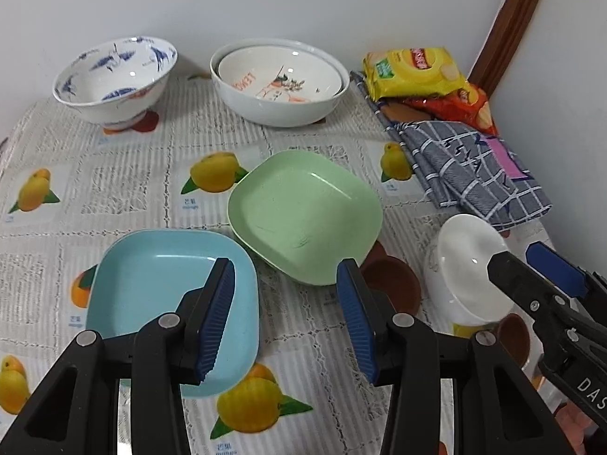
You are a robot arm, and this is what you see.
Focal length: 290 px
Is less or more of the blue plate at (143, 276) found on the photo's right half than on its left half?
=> Less.
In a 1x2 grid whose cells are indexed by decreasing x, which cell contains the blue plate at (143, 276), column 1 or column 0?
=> Column 1.
